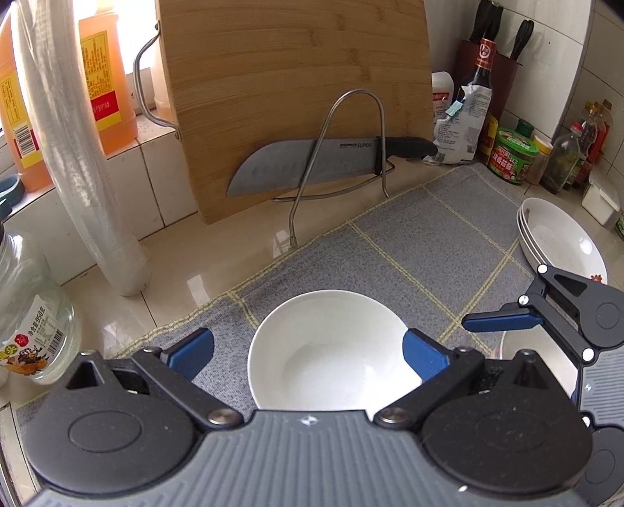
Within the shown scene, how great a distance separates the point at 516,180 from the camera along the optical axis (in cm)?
43.8

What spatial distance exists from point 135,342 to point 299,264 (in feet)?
0.55

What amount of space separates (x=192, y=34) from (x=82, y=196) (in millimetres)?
144

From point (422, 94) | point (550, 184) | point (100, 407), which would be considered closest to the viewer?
point (100, 407)

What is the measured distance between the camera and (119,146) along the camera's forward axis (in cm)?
22.0

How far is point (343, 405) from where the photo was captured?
197mm

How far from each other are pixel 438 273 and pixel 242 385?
0.725 feet

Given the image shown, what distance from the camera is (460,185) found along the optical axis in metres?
0.41

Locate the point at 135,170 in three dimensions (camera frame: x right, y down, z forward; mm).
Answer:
(-169, -90, 237)

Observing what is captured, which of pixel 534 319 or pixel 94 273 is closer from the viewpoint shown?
pixel 534 319

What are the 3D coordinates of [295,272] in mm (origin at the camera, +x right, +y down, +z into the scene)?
(-12, 10, 271)

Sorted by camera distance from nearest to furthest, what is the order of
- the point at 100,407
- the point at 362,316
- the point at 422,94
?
the point at 100,407 < the point at 362,316 < the point at 422,94

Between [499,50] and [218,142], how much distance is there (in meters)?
0.62

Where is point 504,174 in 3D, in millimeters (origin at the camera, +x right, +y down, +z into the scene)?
(372, -166, 443)

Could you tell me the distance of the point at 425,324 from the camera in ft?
0.81

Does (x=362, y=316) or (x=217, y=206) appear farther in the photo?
(x=217, y=206)

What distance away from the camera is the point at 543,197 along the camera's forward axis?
44.0cm

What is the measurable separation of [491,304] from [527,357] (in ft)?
0.72

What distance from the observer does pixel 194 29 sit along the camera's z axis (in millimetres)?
151

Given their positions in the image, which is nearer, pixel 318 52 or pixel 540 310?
pixel 540 310

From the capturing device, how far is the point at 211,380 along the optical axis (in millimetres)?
196

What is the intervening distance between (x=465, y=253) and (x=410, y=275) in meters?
0.09

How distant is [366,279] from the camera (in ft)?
0.89
